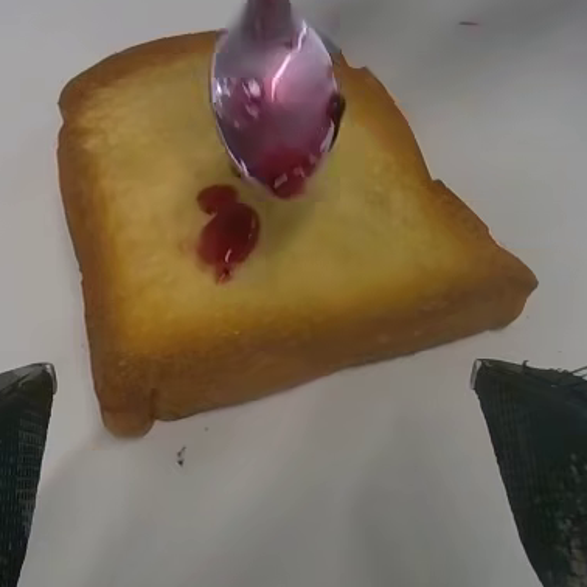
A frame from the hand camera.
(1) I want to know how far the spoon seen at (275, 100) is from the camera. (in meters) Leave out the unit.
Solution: 0.123
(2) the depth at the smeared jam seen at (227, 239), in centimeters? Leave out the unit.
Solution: 16.3
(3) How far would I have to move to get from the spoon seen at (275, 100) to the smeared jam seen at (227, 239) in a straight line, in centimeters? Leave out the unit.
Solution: 4.7
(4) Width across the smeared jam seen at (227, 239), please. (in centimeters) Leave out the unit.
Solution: 1.5
